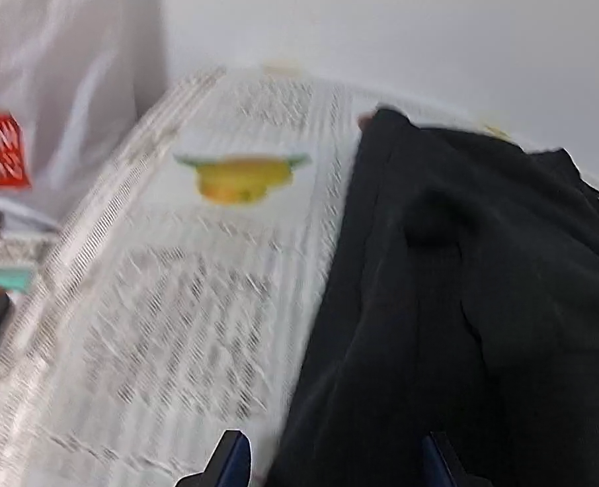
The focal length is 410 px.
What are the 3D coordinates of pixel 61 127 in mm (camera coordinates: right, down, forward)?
(-233, -127, 344)

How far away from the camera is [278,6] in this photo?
0.372m

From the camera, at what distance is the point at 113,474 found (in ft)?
0.368

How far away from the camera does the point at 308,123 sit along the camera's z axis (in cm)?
31.9

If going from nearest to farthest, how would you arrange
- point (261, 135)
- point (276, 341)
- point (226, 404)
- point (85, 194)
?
point (226, 404)
point (276, 341)
point (85, 194)
point (261, 135)

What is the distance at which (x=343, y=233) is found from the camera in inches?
8.23

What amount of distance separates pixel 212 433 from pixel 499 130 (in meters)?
0.444

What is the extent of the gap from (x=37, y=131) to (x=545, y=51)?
52.2cm

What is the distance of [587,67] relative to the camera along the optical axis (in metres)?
0.358

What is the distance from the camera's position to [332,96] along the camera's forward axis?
375 mm

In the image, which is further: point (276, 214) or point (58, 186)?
point (58, 186)

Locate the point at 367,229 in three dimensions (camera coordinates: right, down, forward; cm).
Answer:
(3.5, -0.7, 20.8)

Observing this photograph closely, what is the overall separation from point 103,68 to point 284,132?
0.696 feet

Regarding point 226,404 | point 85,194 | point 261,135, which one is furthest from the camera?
point 261,135

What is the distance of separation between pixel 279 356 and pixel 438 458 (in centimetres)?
8.4

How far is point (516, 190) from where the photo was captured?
0.274m

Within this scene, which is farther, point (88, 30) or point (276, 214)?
point (88, 30)

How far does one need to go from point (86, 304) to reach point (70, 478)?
77 millimetres

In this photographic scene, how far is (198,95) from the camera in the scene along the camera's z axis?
334 mm

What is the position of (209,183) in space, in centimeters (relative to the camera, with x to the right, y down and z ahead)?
(-5.3, -3.6, 23.5)

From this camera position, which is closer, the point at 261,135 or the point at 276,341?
the point at 276,341

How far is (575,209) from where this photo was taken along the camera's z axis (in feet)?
0.922
